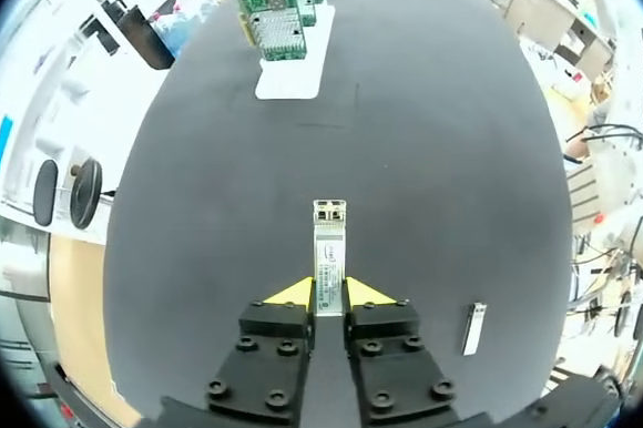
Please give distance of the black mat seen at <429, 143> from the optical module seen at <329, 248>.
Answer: 19.0 centimeters
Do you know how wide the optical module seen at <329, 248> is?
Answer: 1.4 centimeters
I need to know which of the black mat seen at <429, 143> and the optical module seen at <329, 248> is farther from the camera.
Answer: the black mat
